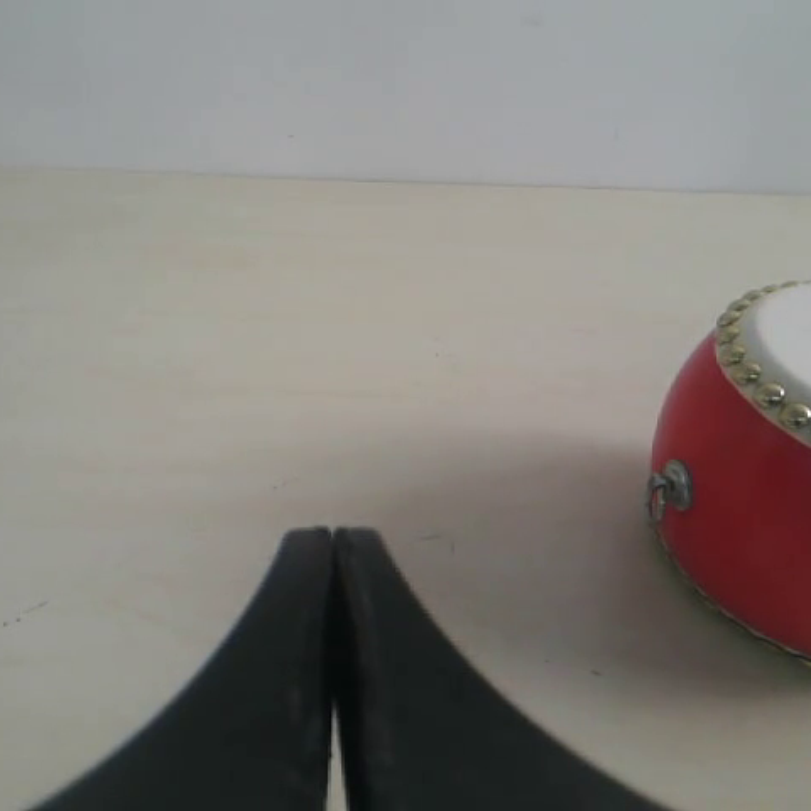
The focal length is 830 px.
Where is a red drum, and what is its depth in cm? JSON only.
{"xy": [757, 494], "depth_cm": 28.2}
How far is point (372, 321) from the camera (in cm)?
49.7
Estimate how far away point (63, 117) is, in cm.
64.0
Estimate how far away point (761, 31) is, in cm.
60.2
